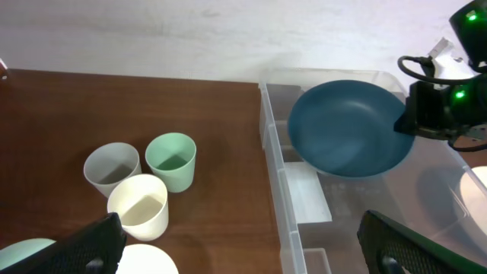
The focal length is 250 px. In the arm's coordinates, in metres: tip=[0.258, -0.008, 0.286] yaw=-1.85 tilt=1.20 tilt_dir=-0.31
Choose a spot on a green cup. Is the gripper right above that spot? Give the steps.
Green cup: at (171, 148)
Where the gripper would land: below the image
Error right in the image ≈ -0.103 m
Error up in the image ≈ 0.233 m
Image right, in the arm's axes = (cos(yaw), sin(yaw)) = (cos(-1.85), sin(-1.85)) = (-0.276, -0.961)
Image up, in the arm's axes = (-sin(yaw), cos(yaw)) = (0.961, -0.276)
Move = error right × image right + error up × image up = -0.103 × (-0.276, -0.961) + 0.233 × (0.961, -0.276) = (0.252, 0.035) m
New position = tip + move = (0.258, -0.008) + (0.252, 0.035) = (0.510, 0.027) m
Distance to move = √(0.252² + 0.035²) = 0.254 m
Lined up (within 0.02 m)? 0.254 ≥ 0.02, so no
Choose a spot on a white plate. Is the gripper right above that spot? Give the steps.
White plate: at (144, 259)
Where the gripper would land: below the image
Error right in the image ≈ -0.107 m
Error up in the image ≈ 0.061 m
Image right, in the arm's axes = (cos(yaw), sin(yaw)) = (cos(-1.85), sin(-1.85)) = (-0.276, -0.961)
Image up, in the arm's axes = (-sin(yaw), cos(yaw)) = (0.961, -0.276)
Move = error right × image right + error up × image up = -0.107 × (-0.276, -0.961) + 0.061 × (0.961, -0.276) = (0.088, 0.086) m
New position = tip + move = (0.258, -0.008) + (0.088, 0.086) = (0.346, 0.078) m
Distance to move = √(0.088² + 0.086²) = 0.123 m
Lined up (within 0.02 m)? 0.123 ≥ 0.02, so no
